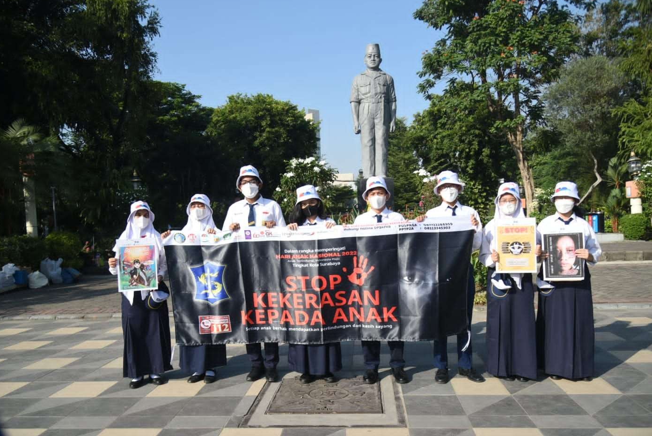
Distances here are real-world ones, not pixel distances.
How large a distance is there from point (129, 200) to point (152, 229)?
19.7 meters

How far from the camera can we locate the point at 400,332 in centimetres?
507

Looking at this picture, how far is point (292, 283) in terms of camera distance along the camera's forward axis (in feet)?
17.1

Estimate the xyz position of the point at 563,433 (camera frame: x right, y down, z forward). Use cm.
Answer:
(177, 160, 391)

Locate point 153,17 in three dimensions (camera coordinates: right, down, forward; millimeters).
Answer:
(-8219, -9570, 25198)

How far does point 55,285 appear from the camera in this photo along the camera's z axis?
15.3 m

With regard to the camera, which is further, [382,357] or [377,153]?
[377,153]

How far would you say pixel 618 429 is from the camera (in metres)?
3.94

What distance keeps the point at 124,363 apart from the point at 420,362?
3.21 m

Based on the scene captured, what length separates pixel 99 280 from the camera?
16.3 metres

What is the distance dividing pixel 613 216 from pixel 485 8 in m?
11.8

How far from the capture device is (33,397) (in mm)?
5250

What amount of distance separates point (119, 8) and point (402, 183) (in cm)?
2601

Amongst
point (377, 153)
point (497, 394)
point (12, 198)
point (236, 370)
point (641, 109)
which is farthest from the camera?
point (641, 109)

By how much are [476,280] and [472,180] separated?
1925 centimetres

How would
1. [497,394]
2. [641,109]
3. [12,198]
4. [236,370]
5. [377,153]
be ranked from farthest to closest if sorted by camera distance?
[641,109] → [12,198] → [377,153] → [236,370] → [497,394]

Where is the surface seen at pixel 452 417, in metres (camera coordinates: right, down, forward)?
(1.03, 1.63, 4.28)

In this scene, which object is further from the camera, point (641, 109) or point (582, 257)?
point (641, 109)

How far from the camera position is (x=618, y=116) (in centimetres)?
3021

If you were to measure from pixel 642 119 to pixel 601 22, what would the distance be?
16074mm

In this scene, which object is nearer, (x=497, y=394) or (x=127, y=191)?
(x=497, y=394)

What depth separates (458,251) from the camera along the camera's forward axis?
16.6ft

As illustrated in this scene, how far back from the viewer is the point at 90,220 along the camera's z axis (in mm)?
23661
